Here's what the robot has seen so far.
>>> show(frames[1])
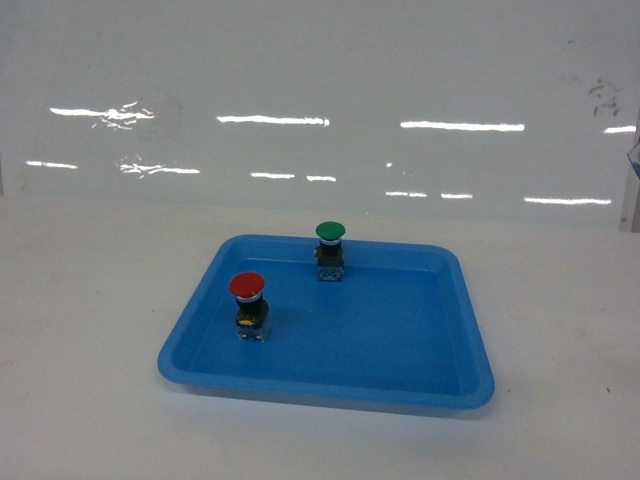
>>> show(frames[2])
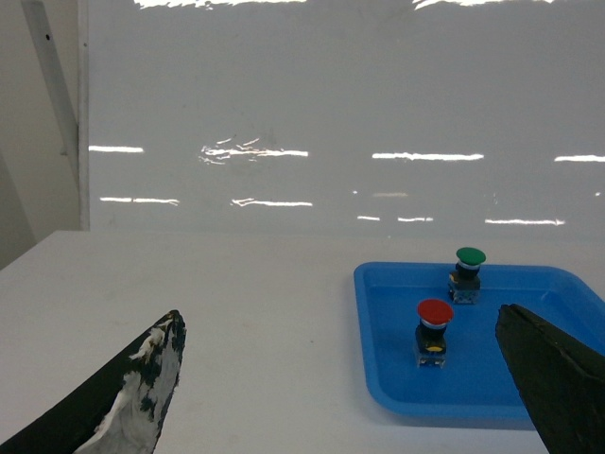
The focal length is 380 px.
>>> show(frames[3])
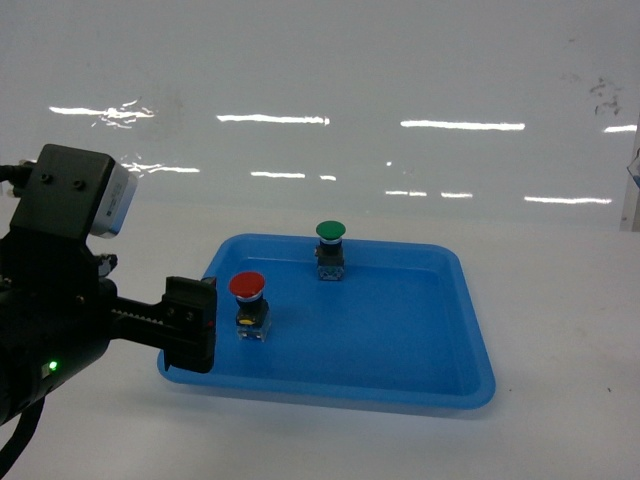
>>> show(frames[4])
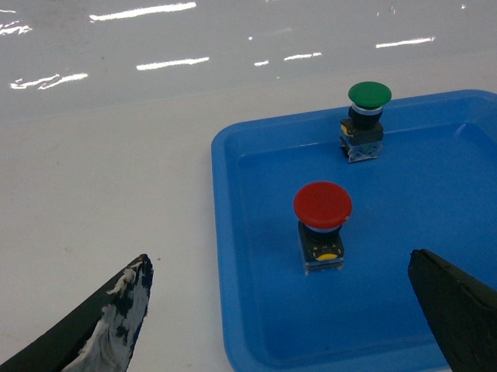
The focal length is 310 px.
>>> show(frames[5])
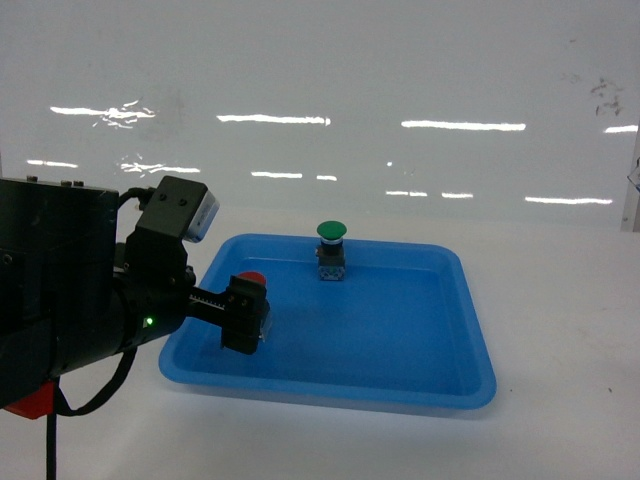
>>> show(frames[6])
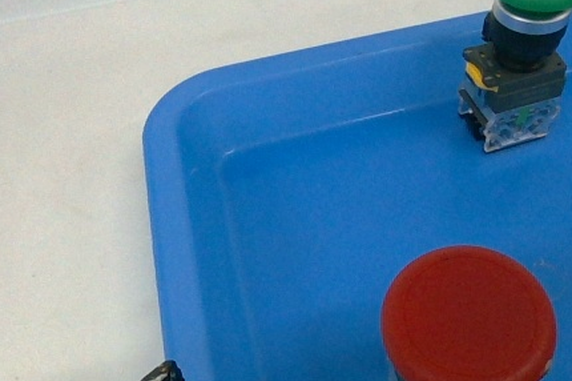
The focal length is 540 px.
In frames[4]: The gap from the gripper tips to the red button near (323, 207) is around 11.1 centimetres.
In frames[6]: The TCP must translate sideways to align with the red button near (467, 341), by 1.5 centimetres to the right.
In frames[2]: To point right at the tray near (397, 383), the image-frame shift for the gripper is down.
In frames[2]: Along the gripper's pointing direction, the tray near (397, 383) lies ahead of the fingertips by 19.8 centimetres.
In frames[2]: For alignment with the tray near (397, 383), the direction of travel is right.
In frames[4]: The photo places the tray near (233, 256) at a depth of 23.6 centimetres.
